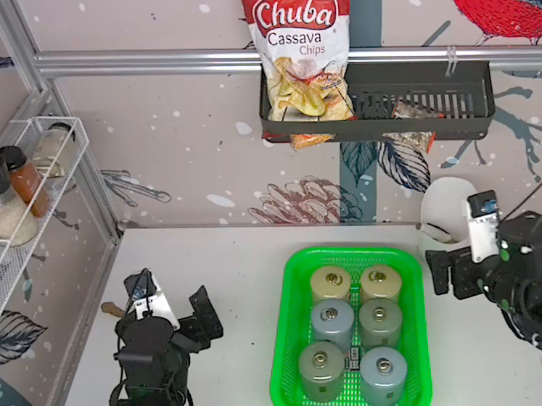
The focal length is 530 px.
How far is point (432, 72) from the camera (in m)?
0.941
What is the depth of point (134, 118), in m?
1.074
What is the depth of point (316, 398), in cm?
94.5
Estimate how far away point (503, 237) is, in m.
0.614
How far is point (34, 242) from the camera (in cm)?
78.4
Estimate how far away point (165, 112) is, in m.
1.063
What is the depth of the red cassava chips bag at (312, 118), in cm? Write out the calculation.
Edges: (271, 120), (354, 117)
Actual span ≈ 14.1 cm
Span in pixels = √((354 − 271)² + (120 − 117)²) = 83 px
Distance = focal length × actual span ÷ span in pixels = 530 × 14.1 ÷ 83 = 90.0 cm
